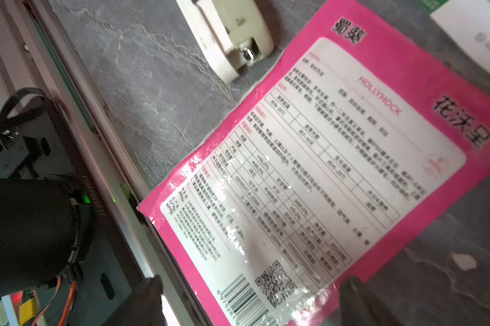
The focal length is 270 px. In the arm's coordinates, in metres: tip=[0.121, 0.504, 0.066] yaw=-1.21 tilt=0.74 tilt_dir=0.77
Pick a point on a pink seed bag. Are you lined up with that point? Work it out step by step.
Pink seed bag: at (323, 174)
Going straight down, the gripper lands at: (279, 263)
Error right in the image ≈ 0.024 m
Error up in the image ≈ 0.044 m
Image right, in the arm's axes = (cos(yaw), sin(yaw)) = (cos(-1.21), sin(-1.21)) = (0.353, -0.936)
Image up, in the arm's axes = (-sin(yaw), cos(yaw)) = (0.936, 0.353)
Move = error right × image right + error up × image up = 0.024 × (0.353, -0.936) + 0.044 × (0.936, 0.353) = (0.050, -0.007) m
Target = tip + move = (0.121, 0.504) + (0.050, -0.007) = (0.171, 0.497) m
Length of the move = √(0.050² + (-0.007)²) = 0.050 m
Lined up (within 0.02 m)? 0.050 ≥ 0.02, so no
